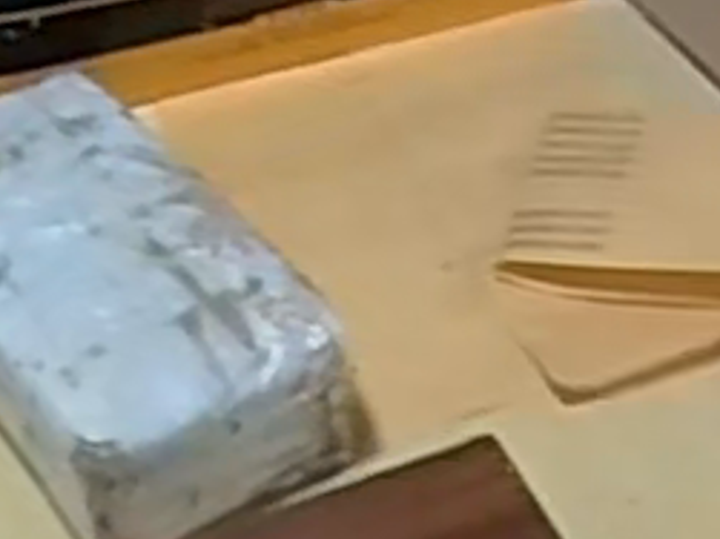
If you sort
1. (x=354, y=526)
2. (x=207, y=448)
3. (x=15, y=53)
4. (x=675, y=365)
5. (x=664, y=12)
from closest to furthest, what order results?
(x=354, y=526) → (x=207, y=448) → (x=675, y=365) → (x=15, y=53) → (x=664, y=12)

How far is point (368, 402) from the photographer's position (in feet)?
2.232

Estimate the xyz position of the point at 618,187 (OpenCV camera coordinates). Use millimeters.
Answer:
(108, -34, 744)

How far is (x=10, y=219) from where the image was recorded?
2.192ft

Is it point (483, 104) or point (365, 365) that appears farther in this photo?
point (483, 104)

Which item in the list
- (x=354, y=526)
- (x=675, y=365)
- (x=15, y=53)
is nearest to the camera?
(x=354, y=526)

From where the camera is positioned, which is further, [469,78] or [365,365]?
[469,78]

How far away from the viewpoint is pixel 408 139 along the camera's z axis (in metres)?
0.780

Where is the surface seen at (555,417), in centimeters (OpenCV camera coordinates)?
(7.3, 5.5, 67.3)

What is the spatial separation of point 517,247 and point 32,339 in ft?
0.676

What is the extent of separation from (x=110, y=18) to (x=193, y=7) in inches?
1.49

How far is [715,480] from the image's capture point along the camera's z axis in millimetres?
647

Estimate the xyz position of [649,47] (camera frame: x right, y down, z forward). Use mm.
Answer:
(136, -104, 831)

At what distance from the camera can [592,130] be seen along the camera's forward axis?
2.551 feet

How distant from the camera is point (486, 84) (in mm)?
804

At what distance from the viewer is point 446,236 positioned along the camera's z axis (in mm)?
735

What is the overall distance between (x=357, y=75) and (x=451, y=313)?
0.154 meters

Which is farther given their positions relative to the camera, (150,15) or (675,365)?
(150,15)

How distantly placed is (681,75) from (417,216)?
0.163 meters

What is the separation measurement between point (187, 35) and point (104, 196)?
0.147 meters

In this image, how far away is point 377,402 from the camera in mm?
681

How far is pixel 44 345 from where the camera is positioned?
0.621 meters

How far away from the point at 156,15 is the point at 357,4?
0.304 feet
